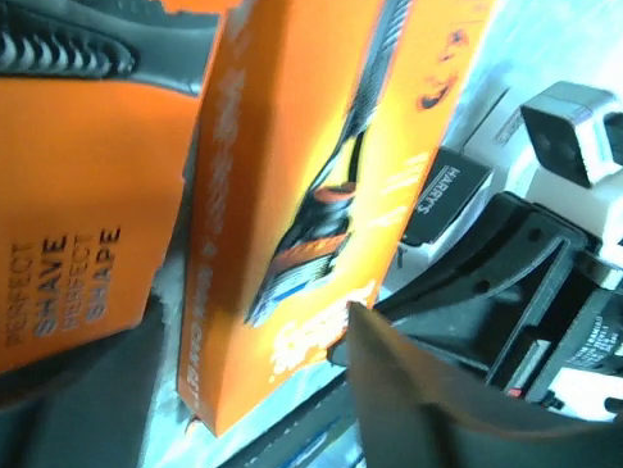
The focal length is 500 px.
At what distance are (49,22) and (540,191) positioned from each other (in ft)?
0.858

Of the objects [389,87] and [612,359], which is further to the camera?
[612,359]

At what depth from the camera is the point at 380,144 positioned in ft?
0.502

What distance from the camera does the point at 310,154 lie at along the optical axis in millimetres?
124

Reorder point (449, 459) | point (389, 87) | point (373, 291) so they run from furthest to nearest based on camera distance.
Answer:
point (373, 291)
point (389, 87)
point (449, 459)

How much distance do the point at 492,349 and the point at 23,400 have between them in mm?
230

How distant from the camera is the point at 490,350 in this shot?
10.04 inches

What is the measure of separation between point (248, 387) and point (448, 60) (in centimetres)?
12.7

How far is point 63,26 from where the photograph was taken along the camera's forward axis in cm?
5.9

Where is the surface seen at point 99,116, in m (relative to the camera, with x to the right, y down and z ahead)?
(-0.030, -0.017, 0.070)

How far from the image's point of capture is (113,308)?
97 millimetres

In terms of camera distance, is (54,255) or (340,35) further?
(340,35)

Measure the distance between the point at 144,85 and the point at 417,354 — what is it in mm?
72

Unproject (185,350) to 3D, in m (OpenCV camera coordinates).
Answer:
(-0.042, 0.039, 0.163)

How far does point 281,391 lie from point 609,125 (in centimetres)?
21.4

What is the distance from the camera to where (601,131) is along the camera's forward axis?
23.2 centimetres

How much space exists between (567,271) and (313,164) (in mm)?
164

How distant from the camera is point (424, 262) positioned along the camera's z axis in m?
0.269

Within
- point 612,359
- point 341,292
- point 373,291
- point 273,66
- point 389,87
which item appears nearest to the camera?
point 273,66

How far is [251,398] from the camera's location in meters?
0.186

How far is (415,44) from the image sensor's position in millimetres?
137

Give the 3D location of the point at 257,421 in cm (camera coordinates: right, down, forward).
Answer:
(-3.2, 11.0, 28.9)
